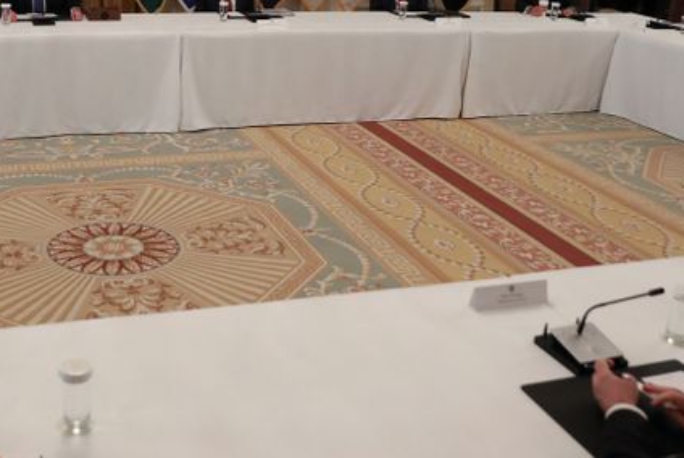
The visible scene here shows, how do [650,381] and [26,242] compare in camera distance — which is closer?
[650,381]

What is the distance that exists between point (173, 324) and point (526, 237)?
2921 mm

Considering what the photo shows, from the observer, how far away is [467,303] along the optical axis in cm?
239

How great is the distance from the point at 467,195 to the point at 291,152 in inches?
47.2

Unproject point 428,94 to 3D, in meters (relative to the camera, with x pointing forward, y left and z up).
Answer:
(6.62, -0.63, 1.00)

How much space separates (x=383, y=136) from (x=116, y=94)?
187 centimetres

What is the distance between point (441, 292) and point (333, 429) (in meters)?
0.71

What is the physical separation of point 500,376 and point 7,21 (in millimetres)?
4706

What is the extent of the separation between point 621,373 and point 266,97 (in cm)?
433

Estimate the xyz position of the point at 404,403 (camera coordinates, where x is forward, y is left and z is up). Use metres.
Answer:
(1.94, -0.13, -0.38)

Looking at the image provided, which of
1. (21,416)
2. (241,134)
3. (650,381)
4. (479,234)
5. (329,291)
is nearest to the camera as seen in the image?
(21,416)

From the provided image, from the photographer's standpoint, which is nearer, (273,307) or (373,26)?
(273,307)

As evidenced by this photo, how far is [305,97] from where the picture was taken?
20.4 feet

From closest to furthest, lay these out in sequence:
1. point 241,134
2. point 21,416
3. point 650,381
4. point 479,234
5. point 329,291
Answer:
point 21,416 < point 650,381 < point 329,291 < point 479,234 < point 241,134

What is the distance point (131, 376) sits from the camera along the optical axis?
75.8 inches

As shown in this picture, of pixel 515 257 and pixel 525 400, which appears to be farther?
pixel 515 257

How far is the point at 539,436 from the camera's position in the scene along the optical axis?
1.88m

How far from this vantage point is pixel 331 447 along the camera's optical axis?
1777mm

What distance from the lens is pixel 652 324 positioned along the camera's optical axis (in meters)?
2.38

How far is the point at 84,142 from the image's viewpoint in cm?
559

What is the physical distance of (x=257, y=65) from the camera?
598 cm

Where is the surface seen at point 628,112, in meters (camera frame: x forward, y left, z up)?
(7.05, -2.20, 0.91)

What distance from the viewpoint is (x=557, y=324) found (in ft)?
7.64
